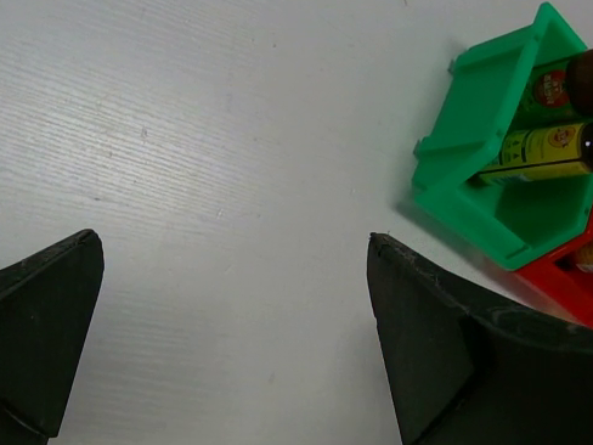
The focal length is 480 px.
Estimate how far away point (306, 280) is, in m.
0.35
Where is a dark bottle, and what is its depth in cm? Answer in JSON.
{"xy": [579, 147], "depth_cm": 33.3}
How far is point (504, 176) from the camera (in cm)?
39.1
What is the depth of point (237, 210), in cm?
33.3
